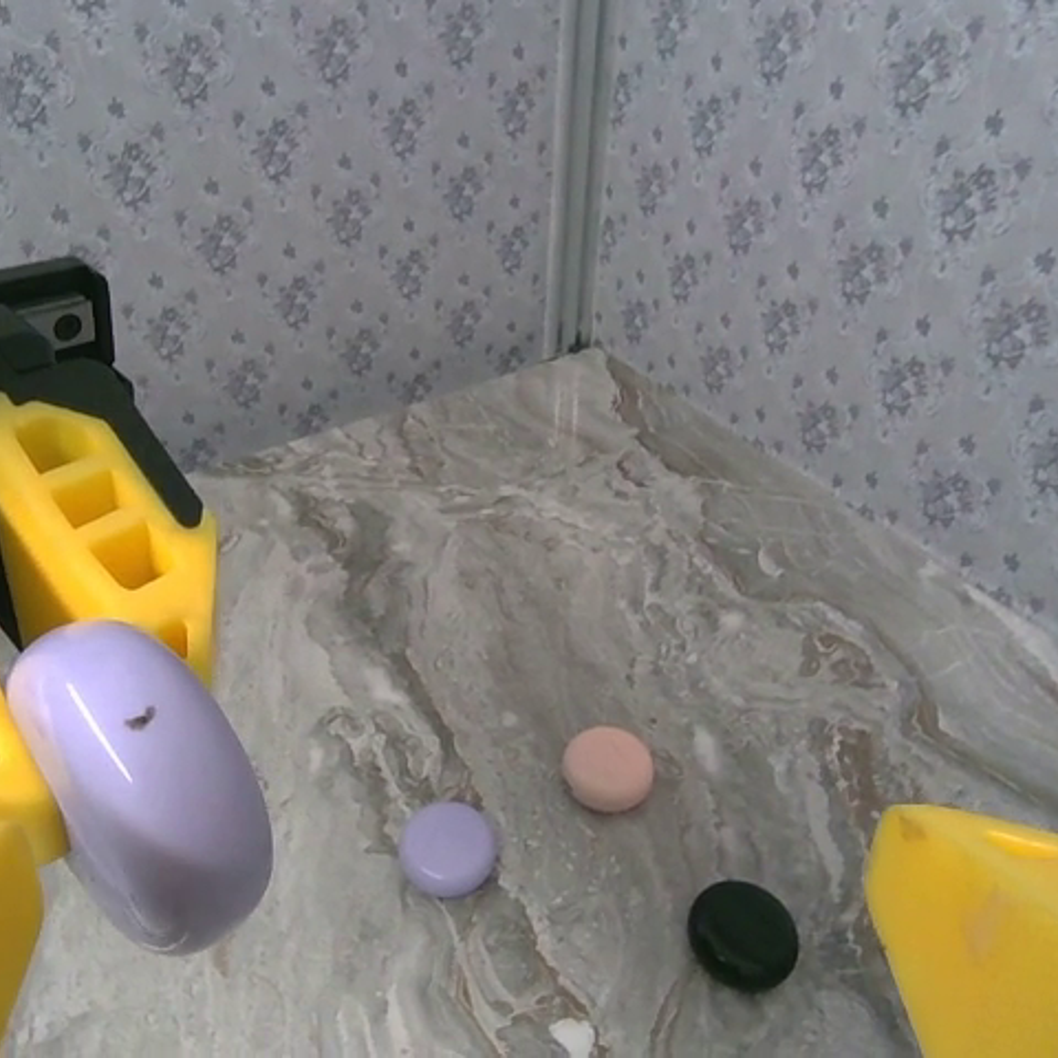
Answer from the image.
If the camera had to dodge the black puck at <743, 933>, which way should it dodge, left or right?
left
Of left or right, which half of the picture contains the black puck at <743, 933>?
right
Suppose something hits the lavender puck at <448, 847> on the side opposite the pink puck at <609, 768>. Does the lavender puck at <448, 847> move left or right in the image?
right
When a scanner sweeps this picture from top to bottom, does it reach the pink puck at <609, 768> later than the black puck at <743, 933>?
no
